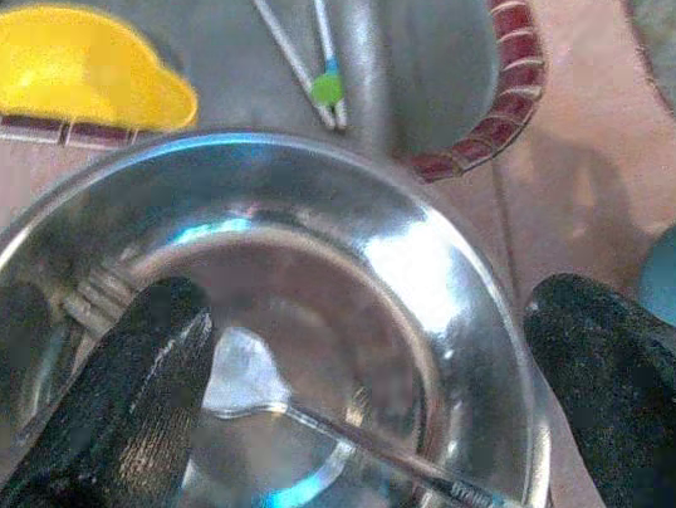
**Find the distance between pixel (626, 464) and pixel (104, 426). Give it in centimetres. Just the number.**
7.2

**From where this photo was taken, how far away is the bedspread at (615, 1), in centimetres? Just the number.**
Can't see any bedspread

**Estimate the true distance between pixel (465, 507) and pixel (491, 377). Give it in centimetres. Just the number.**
3.8

